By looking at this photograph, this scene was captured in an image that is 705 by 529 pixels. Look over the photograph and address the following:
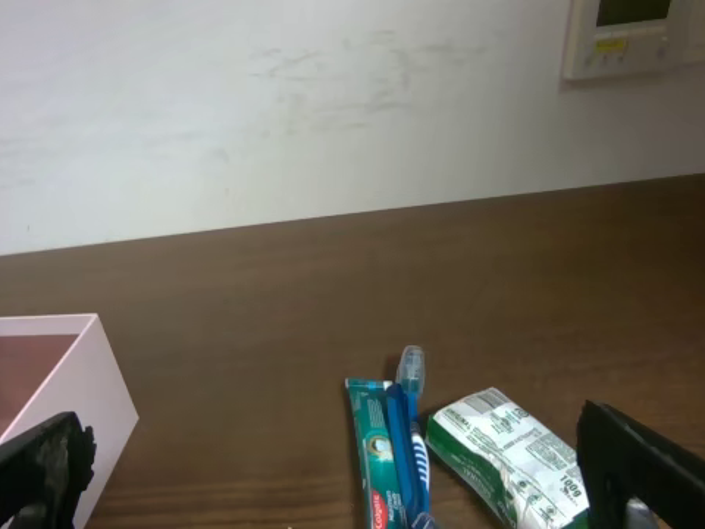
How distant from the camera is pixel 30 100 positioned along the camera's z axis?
1.673 feet

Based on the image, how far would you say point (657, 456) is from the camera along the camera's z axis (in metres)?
0.07

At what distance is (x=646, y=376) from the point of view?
1.134 ft

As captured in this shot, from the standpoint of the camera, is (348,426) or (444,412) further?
(348,426)

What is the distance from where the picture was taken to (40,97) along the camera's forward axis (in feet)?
1.68

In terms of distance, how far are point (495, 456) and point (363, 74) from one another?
438 mm

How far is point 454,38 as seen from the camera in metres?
0.55

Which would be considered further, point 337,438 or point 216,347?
point 216,347

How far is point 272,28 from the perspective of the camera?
51.3cm

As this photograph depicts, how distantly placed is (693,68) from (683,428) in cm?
49.2

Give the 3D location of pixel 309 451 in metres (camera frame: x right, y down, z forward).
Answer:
(-0.028, 0.119, 0.302)

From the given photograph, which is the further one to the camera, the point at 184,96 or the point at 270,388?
the point at 184,96

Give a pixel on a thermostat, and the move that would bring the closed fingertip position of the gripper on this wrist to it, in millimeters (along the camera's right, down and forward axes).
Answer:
(635, 30), offset (325, -299, 466)

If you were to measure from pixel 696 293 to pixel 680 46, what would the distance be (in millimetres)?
326

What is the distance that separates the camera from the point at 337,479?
28.3cm

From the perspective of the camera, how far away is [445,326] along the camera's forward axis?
409 mm

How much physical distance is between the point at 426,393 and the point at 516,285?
6.64 inches

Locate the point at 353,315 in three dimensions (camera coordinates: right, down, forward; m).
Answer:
(0.000, 0.046, 0.431)

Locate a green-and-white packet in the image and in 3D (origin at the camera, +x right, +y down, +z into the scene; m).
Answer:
[504, 459], at (0.078, 0.101, 0.255)

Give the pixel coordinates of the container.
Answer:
(41, 385)
